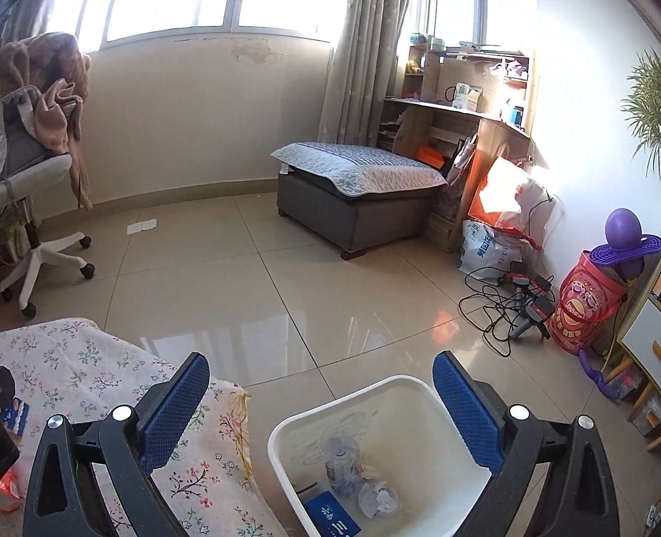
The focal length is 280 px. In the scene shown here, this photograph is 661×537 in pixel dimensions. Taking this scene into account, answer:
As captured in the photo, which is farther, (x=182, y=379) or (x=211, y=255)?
(x=211, y=255)

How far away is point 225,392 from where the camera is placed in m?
0.317

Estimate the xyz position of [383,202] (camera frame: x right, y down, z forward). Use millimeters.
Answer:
(205, -255, 1031)

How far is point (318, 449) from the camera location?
0.346 metres

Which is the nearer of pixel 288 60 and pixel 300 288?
pixel 300 288

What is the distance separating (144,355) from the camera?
1.060 ft

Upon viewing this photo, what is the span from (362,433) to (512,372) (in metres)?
0.582

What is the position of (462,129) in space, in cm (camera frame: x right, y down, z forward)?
(77.0, -81.7, 133.6)

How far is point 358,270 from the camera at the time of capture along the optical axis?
104.4 centimetres

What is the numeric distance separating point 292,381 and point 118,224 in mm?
1289

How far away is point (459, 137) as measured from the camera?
1.357 m

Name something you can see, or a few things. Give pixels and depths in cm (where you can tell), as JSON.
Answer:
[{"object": "blue box", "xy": [334, 519]}, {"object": "white bin", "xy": [394, 389], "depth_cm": 34.0}, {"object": "red drum", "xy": [587, 309]}, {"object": "grey ottoman", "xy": [338, 218], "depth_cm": 105.2}, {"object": "plastic bottle", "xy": [343, 466], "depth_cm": 36.6}]

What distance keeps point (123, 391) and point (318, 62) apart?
72.22 inches

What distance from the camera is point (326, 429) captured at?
0.316m

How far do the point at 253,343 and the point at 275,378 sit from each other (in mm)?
126

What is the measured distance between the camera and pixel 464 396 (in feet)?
0.259

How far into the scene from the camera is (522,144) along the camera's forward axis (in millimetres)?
1010

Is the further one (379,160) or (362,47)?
(362,47)
